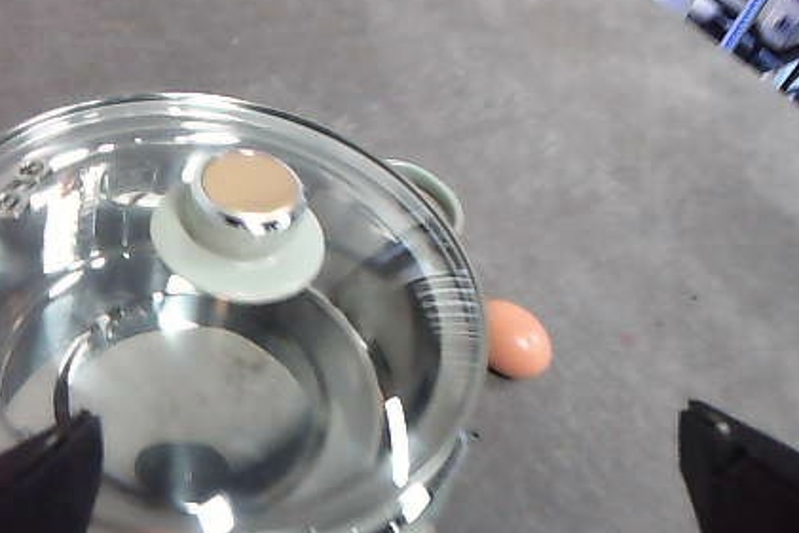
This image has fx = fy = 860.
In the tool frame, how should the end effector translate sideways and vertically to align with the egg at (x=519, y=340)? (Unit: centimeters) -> right 8.0 cm, down 16.5 cm
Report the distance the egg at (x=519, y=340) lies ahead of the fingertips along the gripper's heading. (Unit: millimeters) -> ~376 mm
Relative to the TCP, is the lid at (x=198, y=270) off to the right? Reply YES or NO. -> NO
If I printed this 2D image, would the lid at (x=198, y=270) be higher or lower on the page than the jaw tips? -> higher
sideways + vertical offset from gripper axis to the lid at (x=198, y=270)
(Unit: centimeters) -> left 7.4 cm, down 4.7 cm
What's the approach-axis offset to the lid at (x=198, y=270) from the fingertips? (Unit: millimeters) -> ~193 mm
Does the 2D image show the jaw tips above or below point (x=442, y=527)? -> above
